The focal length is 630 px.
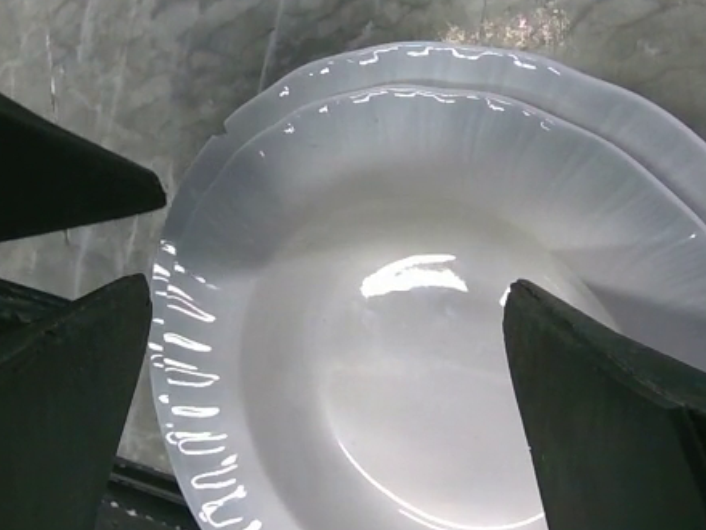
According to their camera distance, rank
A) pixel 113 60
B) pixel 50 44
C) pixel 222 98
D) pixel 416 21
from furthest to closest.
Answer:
pixel 50 44, pixel 113 60, pixel 222 98, pixel 416 21

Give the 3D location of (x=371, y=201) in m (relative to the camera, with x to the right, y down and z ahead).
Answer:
(0.005, -0.018, 0.180)

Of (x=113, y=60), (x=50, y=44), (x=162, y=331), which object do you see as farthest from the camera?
(x=50, y=44)

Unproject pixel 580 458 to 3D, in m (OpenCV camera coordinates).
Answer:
(0.036, 0.031, 0.103)

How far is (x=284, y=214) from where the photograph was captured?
190 mm

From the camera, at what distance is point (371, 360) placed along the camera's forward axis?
0.215m

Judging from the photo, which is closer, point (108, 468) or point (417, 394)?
point (108, 468)

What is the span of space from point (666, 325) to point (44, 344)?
0.408 ft

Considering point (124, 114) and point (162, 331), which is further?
point (124, 114)

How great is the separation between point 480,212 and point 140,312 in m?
0.087

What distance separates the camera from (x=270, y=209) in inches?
7.49

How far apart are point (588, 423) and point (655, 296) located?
0.053 metres

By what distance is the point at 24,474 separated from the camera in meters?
0.095

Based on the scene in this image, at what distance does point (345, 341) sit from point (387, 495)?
2.09 inches

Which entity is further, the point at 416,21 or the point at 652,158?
the point at 416,21

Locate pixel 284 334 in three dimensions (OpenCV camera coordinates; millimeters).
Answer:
(-23, 23, 217)

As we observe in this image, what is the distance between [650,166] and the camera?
0.437ft

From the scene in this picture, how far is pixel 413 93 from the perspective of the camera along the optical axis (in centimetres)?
15.6

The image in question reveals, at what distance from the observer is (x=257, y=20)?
230mm

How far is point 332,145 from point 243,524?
0.133 m

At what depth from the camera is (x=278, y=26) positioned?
0.226m

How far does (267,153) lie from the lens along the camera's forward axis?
0.182m
